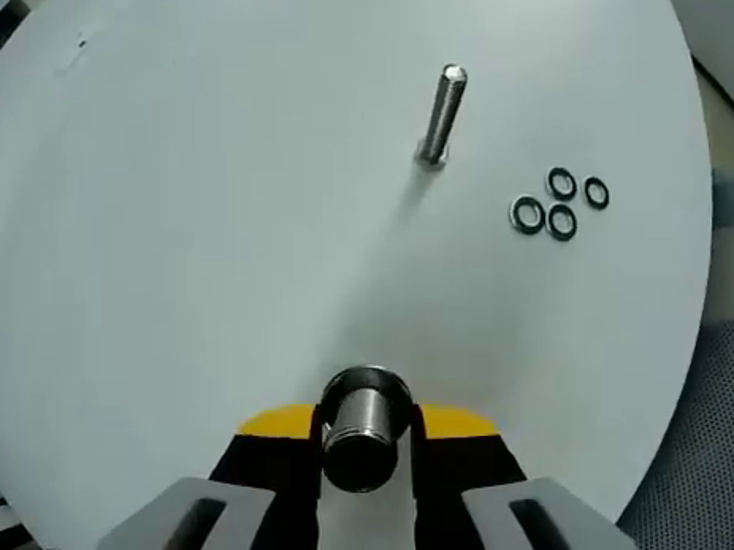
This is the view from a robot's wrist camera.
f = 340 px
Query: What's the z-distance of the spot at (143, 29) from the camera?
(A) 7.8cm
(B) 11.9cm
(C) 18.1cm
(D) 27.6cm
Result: C
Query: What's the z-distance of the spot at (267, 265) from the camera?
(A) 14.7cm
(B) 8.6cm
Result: A
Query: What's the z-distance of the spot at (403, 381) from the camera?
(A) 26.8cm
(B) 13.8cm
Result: B
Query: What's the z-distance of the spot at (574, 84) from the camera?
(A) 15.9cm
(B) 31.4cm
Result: A
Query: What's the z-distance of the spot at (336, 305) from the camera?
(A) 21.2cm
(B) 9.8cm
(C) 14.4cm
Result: C
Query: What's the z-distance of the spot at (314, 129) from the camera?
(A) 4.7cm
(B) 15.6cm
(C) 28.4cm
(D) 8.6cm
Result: B
